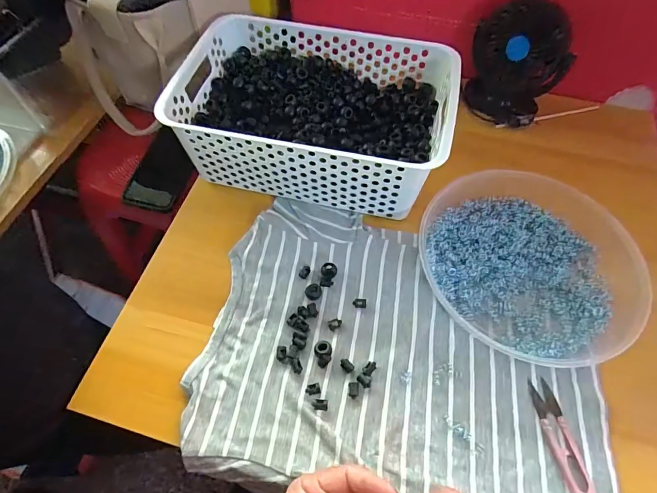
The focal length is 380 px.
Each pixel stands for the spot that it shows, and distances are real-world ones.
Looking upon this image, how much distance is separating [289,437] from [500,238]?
306 mm

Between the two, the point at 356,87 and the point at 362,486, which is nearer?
the point at 362,486

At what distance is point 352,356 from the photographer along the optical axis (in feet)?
1.266

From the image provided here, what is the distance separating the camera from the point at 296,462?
34.0cm

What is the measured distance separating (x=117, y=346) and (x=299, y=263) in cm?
21.2

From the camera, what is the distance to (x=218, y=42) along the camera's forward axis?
491 mm

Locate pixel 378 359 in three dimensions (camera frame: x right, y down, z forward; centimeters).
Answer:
(5.0, 11.4, 38.5)

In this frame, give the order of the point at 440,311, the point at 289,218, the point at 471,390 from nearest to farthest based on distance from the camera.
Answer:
the point at 471,390
the point at 440,311
the point at 289,218

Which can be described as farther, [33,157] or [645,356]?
[33,157]

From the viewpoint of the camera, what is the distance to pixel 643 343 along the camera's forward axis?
41.0cm

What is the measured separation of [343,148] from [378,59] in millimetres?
143

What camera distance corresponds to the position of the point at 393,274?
433 millimetres

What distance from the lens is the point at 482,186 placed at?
46.9cm

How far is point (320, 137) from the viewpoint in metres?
0.449

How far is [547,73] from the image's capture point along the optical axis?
0.480 meters

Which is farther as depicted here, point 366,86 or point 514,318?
point 366,86

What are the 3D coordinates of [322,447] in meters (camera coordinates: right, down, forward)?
(-0.005, 0.182, 0.347)

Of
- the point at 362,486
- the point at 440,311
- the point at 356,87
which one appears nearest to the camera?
the point at 362,486

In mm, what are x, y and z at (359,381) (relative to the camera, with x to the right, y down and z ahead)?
(30, 130, 370)

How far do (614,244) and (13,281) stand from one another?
57.6cm

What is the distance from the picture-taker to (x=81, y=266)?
878mm

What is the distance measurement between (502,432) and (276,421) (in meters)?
0.209

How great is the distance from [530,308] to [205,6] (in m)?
0.533
